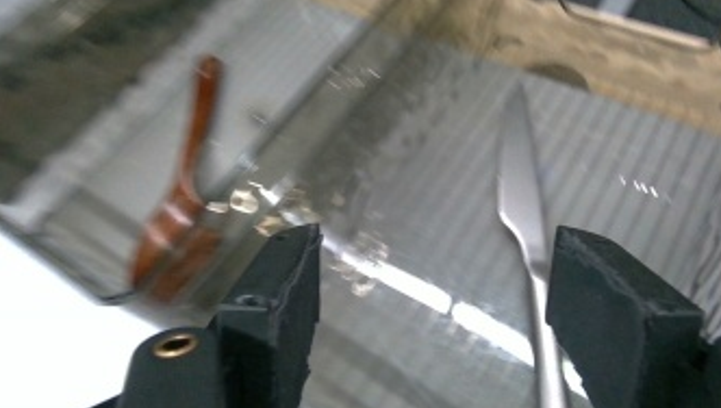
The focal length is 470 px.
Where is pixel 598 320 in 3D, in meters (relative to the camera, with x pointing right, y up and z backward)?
(0.041, -0.020, -0.077)

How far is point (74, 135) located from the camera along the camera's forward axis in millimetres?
321

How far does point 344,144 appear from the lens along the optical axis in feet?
0.72

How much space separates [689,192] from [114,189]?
323 mm

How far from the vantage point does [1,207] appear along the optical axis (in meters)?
0.30

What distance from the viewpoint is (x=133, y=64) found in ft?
1.14

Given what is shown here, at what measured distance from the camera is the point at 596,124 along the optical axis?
10.29 inches

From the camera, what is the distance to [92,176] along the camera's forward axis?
0.994 ft

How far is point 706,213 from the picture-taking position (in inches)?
8.74

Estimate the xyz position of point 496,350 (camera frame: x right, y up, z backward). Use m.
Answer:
(0.061, -0.066, -0.207)

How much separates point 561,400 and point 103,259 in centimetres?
24.6

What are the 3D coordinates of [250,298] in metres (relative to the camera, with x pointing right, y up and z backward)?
(-0.016, -0.014, -0.071)

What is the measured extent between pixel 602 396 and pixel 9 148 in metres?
0.38

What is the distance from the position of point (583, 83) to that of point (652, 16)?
0.06 meters

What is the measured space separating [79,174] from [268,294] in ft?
0.93

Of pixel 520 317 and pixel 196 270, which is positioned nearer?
pixel 196 270

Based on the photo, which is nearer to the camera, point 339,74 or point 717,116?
point 339,74

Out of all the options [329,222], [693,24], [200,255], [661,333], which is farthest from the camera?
[693,24]

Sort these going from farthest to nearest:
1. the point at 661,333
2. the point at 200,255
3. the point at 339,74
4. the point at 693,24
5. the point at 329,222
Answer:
the point at 693,24 > the point at 329,222 > the point at 339,74 > the point at 200,255 > the point at 661,333

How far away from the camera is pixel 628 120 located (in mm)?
260

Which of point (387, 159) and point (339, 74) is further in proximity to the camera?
point (387, 159)

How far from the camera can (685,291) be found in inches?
7.97

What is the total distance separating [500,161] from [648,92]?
0.323ft
